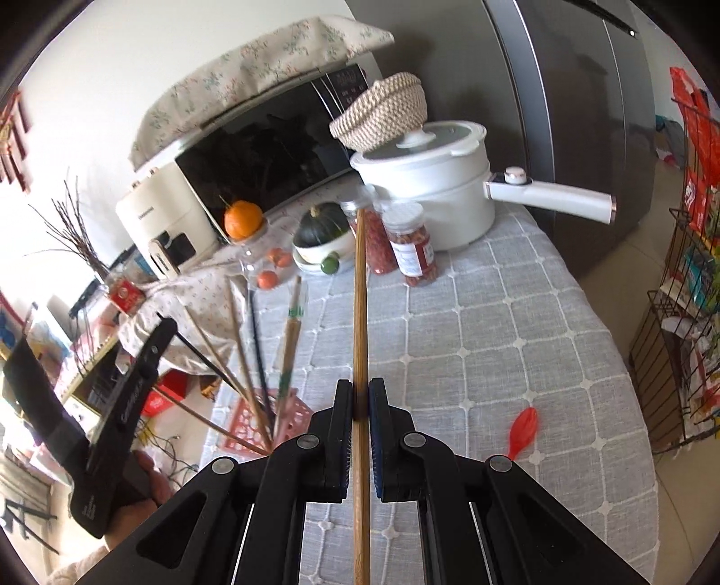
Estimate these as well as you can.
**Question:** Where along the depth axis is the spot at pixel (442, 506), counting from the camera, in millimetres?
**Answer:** 49

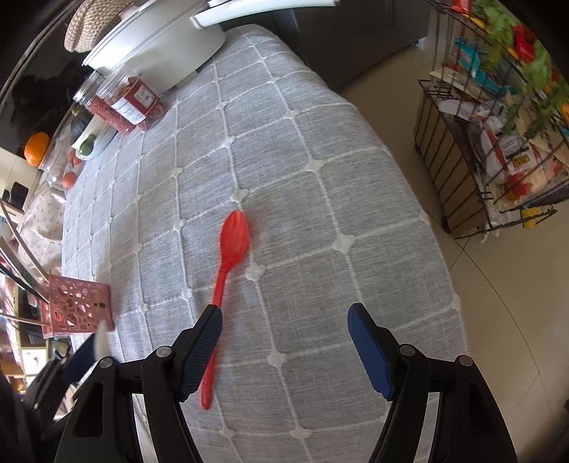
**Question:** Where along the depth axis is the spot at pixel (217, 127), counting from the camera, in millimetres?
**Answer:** 213

